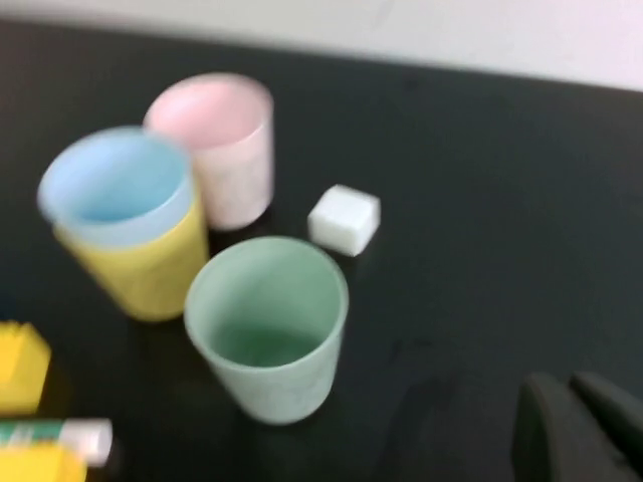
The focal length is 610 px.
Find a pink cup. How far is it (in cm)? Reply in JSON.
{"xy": [217, 114], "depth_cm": 43.0}
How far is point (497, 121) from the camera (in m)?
0.493
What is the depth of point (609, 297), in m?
0.381
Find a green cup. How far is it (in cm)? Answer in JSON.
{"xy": [266, 305], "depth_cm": 34.7}
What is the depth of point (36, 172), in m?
0.489
